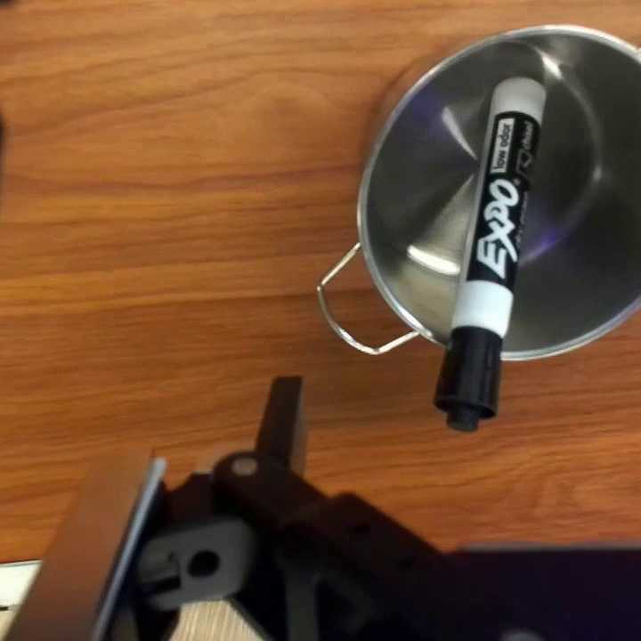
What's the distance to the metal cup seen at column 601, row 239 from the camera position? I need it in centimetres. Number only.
23
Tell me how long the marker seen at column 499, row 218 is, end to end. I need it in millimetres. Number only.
118
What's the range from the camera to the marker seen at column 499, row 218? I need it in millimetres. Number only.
208
